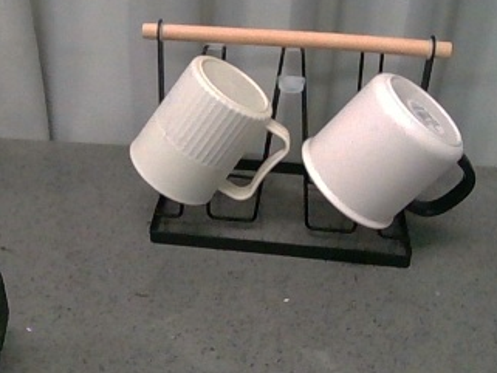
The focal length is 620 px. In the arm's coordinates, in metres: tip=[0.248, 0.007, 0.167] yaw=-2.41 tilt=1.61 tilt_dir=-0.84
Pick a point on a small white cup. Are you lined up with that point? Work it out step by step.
Small white cup: at (215, 110)
Going straight down, the gripper lands: below the picture
Gap right in the picture ≈ 0.002 m
Gap up in the picture ≈ 0.337 m
Picture right, in the arm's axes = (cos(yaw), sin(yaw)) = (cos(-2.41), sin(-2.41)) = (-0.744, -0.668)
Picture up, in the arm's axes = (-sin(yaw), cos(yaw)) = (0.668, -0.744)
Move = gap right × picture right + gap up × picture up = 0.002 × (-0.744, -0.668) + 0.337 × (0.668, -0.744) = (0.224, -0.252) m
Target = tip + move = (0.248, 0.007) + (0.224, -0.252) = (0.472, -0.245) m
Distance to move = √(0.224² + (-0.252)²) = 0.337 m
Lined up (within 0.02 m)? 0.337 ≥ 0.02, so no
